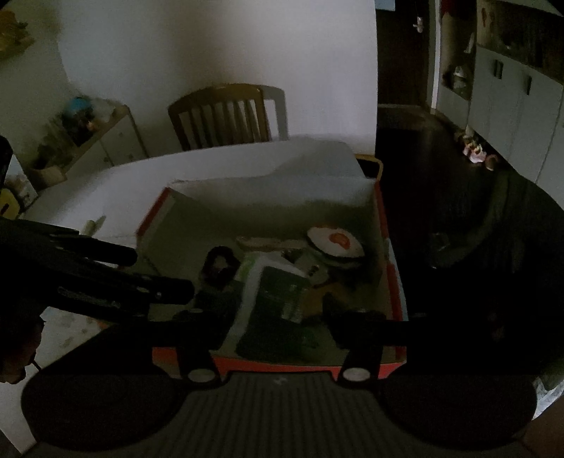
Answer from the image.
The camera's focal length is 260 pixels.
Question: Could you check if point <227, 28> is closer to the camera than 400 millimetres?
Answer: nope

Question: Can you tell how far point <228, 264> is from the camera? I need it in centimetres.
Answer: The depth is 35.5 centimetres.

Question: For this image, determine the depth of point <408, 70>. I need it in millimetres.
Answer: 2140 millimetres or so.

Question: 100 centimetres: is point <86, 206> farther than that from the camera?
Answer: nope

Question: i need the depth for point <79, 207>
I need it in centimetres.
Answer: Roughly 55.4 centimetres.

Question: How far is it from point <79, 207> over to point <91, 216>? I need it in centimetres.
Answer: Around 11.0 centimetres, point to point.

